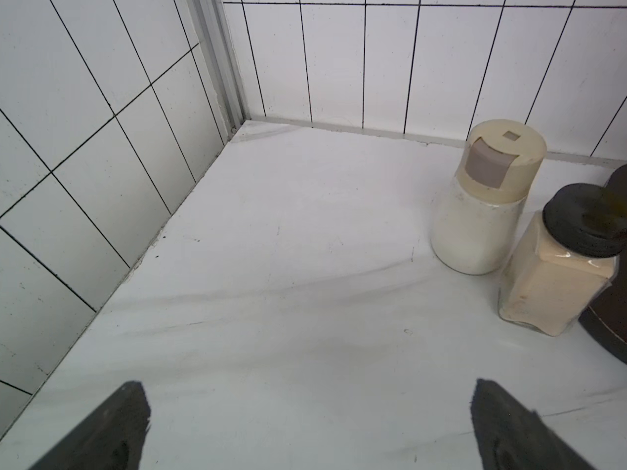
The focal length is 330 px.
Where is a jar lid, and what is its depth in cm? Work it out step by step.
Location: (590, 219)
Edge pixels: (570, 249), (608, 190)
Apparent size = √((608 − 570)² + (249 − 190)²) = 70 px
Real size ≈ 4.2 cm
Depth = focal length × real size / apparent size = 330 × 4.2 / 70 = 19.8 cm
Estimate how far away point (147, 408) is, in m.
0.10
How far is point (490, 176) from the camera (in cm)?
21.6
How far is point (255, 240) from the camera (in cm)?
33.3
